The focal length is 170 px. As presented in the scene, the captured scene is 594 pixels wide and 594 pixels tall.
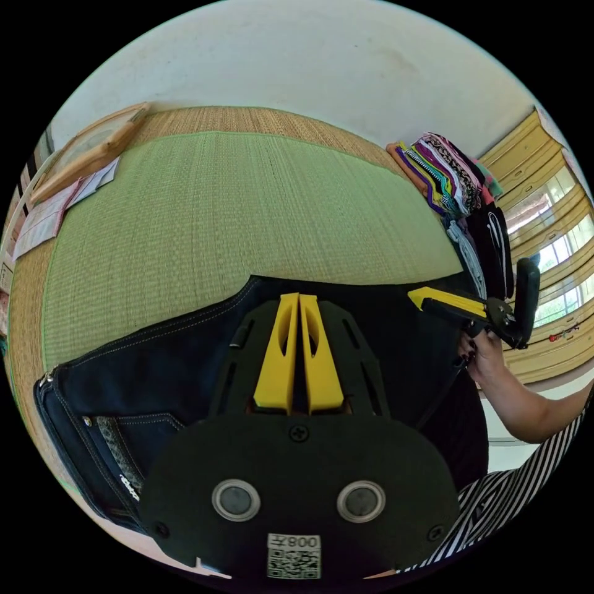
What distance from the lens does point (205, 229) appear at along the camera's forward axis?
0.24 m

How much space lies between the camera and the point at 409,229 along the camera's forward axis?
47.8 centimetres

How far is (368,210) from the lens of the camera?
0.42m

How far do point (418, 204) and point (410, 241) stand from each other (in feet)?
1.18

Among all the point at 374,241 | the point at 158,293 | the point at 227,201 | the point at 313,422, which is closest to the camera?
the point at 313,422

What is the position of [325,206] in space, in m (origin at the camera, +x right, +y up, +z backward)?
(0.055, 0.214, -0.355)

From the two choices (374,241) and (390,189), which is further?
(390,189)

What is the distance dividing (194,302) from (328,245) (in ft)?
0.82

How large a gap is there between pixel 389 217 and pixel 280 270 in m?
0.41

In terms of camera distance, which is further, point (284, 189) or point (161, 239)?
point (284, 189)

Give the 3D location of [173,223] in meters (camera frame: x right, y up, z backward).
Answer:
(-0.210, 0.129, -0.225)

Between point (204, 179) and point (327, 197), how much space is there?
27.4 cm

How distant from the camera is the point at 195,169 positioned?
0.873 feet

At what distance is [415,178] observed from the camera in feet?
2.27

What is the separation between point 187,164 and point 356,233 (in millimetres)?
417

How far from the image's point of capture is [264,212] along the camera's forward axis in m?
0.29

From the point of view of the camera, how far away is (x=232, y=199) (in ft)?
0.90

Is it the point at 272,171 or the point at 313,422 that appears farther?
the point at 272,171

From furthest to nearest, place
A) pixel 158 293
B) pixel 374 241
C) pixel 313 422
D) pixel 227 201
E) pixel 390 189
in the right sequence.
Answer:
pixel 390 189 → pixel 374 241 → pixel 227 201 → pixel 158 293 → pixel 313 422

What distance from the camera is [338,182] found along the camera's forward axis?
406 millimetres

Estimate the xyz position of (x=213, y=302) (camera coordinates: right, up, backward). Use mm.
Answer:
(-119, -1, -219)

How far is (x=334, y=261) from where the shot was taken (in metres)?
0.32

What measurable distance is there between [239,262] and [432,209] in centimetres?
101.3
